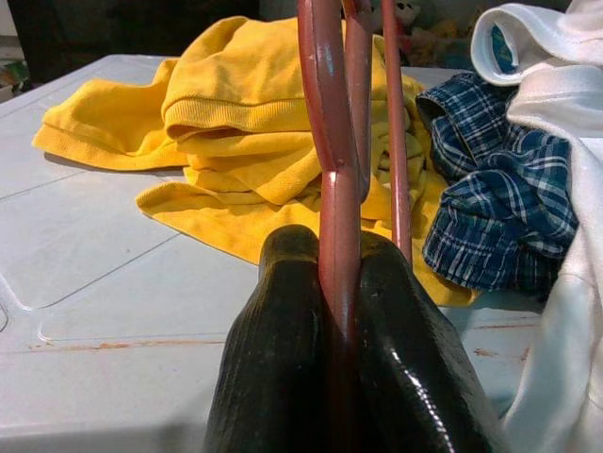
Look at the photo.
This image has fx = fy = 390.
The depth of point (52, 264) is 18.9 cm.
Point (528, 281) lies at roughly 17.9 cm from the camera.
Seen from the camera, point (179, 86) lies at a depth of 23.0 cm.
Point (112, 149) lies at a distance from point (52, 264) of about 12.4 cm.
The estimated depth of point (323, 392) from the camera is 6.1 cm.
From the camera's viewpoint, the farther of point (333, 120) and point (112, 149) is point (112, 149).
